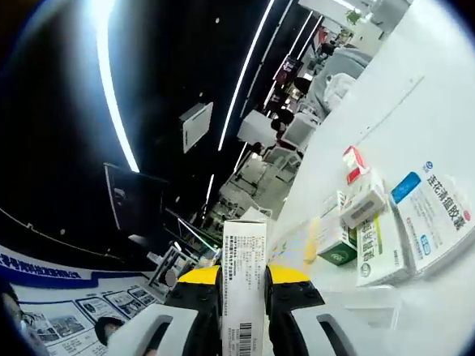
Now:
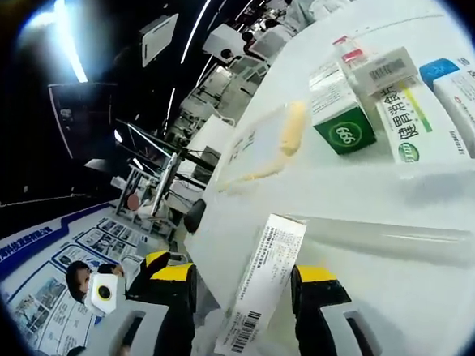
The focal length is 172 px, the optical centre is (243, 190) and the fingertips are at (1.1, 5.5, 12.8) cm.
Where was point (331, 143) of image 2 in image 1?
[330, 261]
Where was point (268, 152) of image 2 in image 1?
[295, 261]
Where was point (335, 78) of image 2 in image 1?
[334, 213]
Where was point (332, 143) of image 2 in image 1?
[330, 261]
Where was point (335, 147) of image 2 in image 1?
[333, 262]
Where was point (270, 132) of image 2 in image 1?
[296, 244]
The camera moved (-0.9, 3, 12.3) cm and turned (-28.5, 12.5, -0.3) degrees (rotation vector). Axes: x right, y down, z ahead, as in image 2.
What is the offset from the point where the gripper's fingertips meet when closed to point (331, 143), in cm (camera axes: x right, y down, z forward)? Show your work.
In image 1: (330, 261)
Lens distortion: too large to triangulate
Estimated depth ≈ 14.7 cm
Right of the camera ≈ 8.6 cm
Down from the camera ≈ -4.6 cm
From the fingertips = (right, down, depth) - fingertips = (8.6, -4.6, 14.7) - (1.1, 5.5, 12.8) = (7.5, -10.1, 1.9) cm
If I closed now, would that point be between the fingertips? no
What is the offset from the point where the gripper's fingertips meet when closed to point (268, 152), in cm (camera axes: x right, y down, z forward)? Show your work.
In image 1: (295, 261)
Lens distortion: too large to triangulate
Estimated depth ≈ 27.3 cm
Right of the camera ≈ 4.1 cm
Down from the camera ≈ -6.2 cm
From the fingertips = (right, down, depth) - fingertips = (4.1, -6.2, 27.3) - (1.1, 5.5, 12.8) = (3.0, -11.7, 14.5) cm
If I closed now, would that point be between the fingertips? no
